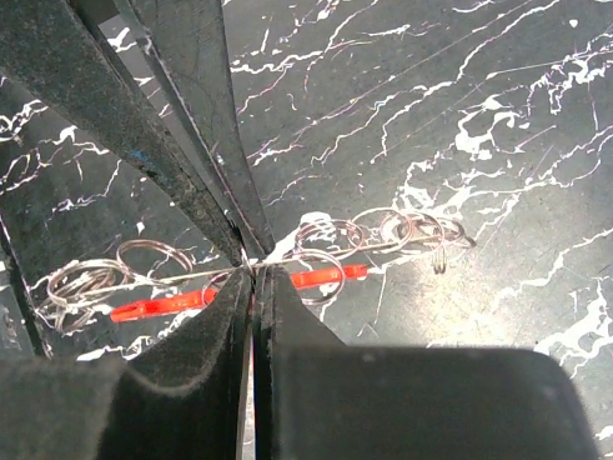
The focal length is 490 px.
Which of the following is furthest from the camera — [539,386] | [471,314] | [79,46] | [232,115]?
[471,314]

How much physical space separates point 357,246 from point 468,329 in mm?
82

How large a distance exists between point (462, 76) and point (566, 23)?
0.073 meters

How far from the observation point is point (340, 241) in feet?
1.036

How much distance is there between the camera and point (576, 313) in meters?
0.290

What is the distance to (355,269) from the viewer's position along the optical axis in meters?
0.310

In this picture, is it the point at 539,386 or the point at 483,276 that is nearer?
the point at 539,386

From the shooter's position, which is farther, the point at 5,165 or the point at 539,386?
the point at 5,165

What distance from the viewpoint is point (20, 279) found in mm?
347

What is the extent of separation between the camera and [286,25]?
34.5 cm

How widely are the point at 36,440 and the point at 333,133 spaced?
0.310 metres

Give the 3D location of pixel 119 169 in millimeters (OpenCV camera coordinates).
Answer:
(-135, -44, 347)

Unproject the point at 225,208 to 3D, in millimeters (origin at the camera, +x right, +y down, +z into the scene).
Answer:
(-20, -5, 121)

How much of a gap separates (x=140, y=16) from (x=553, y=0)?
0.324m

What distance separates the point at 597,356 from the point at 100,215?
0.327m

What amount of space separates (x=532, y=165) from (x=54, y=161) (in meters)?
0.331

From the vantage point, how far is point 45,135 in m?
0.361

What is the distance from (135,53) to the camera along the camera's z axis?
0.360 meters

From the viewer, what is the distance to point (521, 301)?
0.967ft

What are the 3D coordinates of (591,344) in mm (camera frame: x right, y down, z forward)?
(162, 65, 286)

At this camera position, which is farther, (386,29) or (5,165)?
(5,165)

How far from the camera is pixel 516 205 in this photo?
30.4 cm

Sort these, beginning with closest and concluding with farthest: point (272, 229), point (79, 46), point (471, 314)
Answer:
point (79, 46) < point (471, 314) < point (272, 229)
